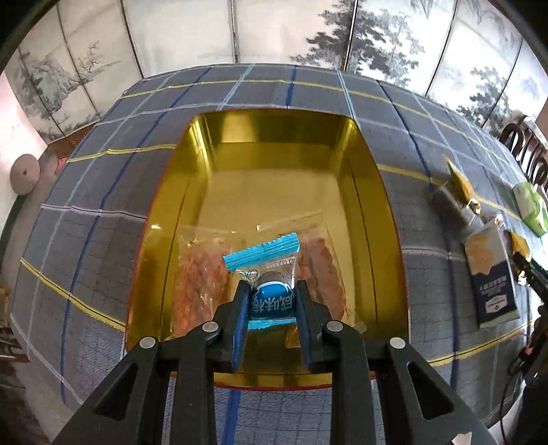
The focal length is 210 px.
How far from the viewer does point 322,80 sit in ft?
1.132

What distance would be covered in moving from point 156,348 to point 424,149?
38.5 cm

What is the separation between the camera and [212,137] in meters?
0.221

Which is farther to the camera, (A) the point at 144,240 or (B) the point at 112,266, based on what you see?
(B) the point at 112,266

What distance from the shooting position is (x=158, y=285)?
0.466 ft

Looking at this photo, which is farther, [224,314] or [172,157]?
[172,157]

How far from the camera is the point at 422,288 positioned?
15.8 centimetres

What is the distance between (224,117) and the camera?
0.200 m

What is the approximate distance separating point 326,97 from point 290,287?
34.1 centimetres

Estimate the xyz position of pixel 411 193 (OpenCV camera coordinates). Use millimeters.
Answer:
(164, -47, 209)

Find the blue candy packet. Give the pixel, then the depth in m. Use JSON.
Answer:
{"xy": [265, 270], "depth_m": 0.115}

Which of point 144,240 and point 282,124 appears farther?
point 282,124

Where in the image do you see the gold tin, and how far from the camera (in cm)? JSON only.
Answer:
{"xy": [274, 143], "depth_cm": 23.4}

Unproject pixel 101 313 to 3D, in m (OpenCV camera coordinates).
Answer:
(-0.165, 0.078, 0.142)

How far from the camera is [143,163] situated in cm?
22.8

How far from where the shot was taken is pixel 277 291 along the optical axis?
108 millimetres

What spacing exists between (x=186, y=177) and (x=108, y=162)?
0.585 feet

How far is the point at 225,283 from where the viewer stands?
0.146 meters

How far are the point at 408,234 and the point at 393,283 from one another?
0.086 metres
